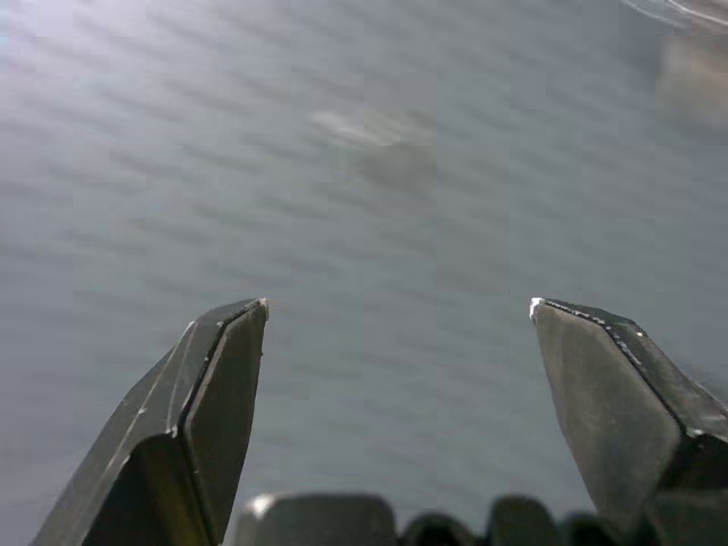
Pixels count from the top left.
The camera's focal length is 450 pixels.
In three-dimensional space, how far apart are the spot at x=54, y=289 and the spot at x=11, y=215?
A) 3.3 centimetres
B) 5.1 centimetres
A

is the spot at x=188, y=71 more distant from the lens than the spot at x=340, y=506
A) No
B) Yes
B

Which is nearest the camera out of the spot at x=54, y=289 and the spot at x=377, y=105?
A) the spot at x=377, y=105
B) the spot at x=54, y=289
B

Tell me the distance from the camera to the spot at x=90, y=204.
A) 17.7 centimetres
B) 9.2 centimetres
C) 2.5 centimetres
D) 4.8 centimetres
A

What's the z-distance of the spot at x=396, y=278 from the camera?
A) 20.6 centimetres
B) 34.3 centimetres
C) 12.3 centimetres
A

